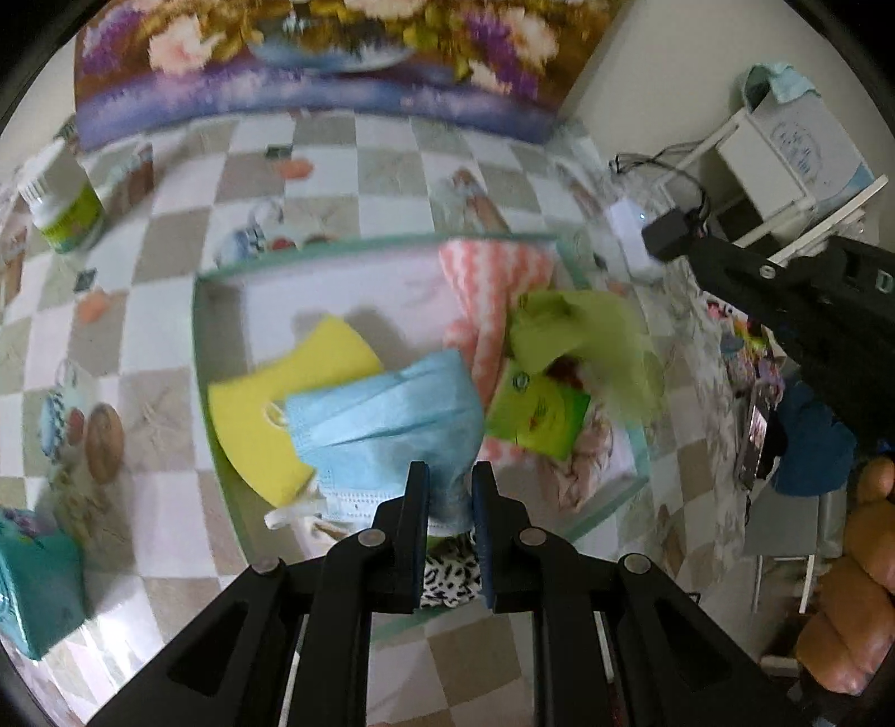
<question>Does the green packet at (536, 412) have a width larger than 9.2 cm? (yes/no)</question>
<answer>No.</answer>
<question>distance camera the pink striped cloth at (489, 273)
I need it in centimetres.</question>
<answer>Roughly 20.6 cm.</answer>
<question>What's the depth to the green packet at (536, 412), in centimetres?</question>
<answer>Roughly 20.8 cm.</answer>
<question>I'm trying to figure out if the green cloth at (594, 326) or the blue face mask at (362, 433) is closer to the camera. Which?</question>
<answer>The blue face mask.</answer>
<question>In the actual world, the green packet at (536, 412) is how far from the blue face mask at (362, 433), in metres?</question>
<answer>Roughly 0.117 m.</answer>
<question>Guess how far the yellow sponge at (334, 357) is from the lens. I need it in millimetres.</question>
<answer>Roughly 181 mm.</answer>
